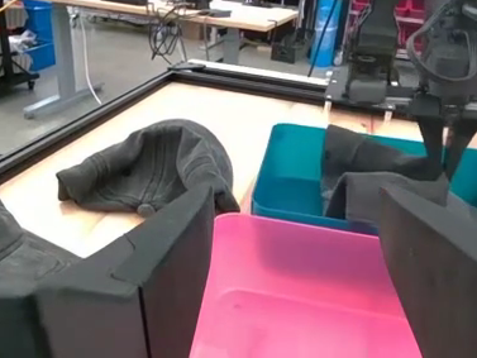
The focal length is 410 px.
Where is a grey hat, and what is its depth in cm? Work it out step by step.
Position in the image: (139, 173)
Opposite edges: (57, 174), (230, 164)
Apparent size = sqrt((230 - 57)**2 + (174 - 164)**2) = 173 px
Actual size ~ 17.4 cm
Depth = focal length * actual size / apparent size = 410 * 17.4 / 173 = 41.2 cm
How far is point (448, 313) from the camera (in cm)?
7.3
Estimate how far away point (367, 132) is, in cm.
68.2
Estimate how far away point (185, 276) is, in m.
0.079
